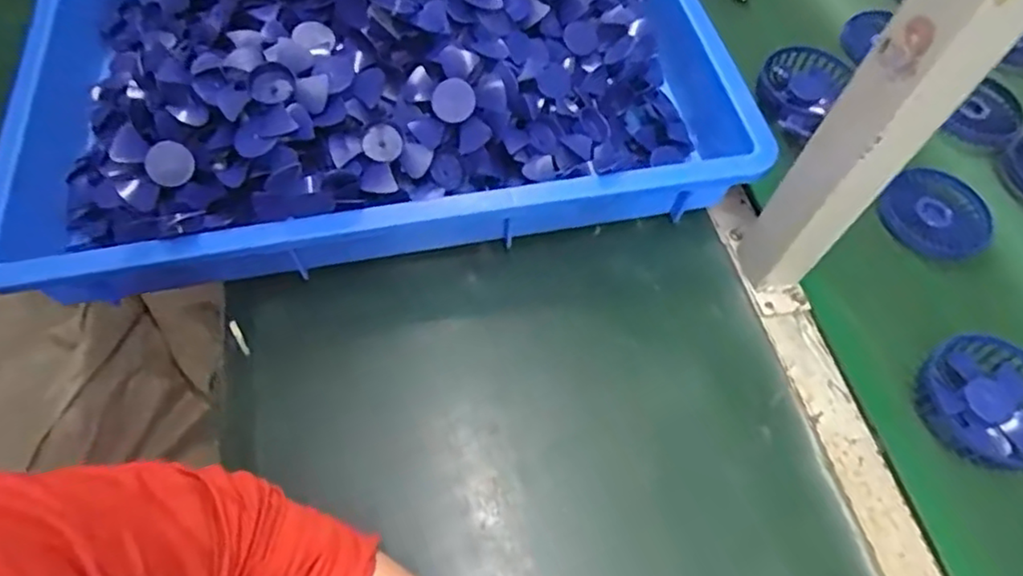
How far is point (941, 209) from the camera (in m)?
0.536
